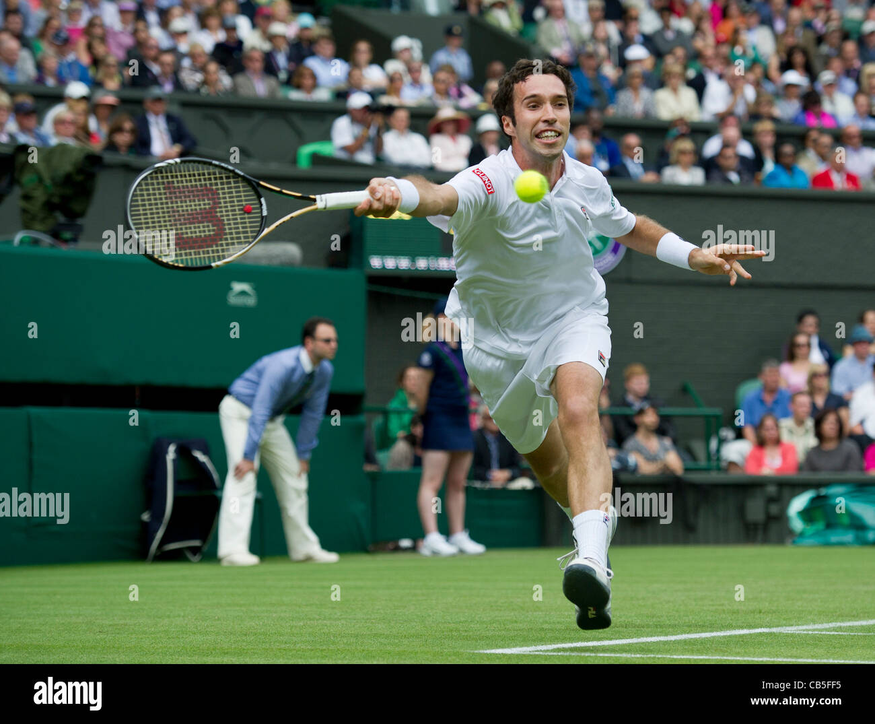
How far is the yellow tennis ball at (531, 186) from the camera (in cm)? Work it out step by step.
Opposite edges: (513, 186), (549, 186)
Real size ≈ 13.4 cm
Size in pixels = 549 - 513 = 36 px
Focal length ≈ 1430 px
Depth = focal length × real size / size in pixels = 1430 × 13.4 / 36 = 532.3 cm
